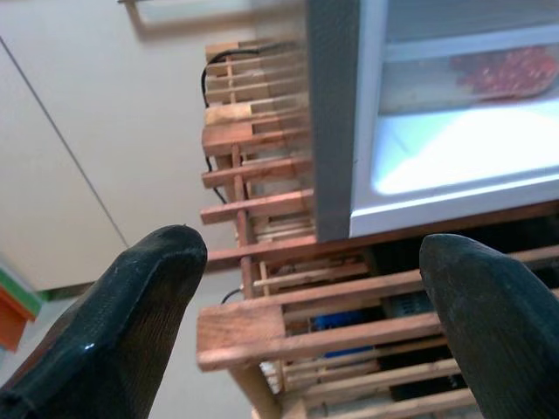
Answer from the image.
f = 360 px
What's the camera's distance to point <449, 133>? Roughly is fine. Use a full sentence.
Along the camera's viewing axis, point <449, 133> is 27 cm out.
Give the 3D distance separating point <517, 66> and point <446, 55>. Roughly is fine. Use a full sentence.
From point <517, 66> to point <446, 55> it is 6 cm.
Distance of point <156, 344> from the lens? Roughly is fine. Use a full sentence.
Point <156, 344> sits 7 cm from the camera.
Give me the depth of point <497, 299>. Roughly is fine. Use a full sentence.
Point <497, 299> lies at roughly 7 cm from the camera.
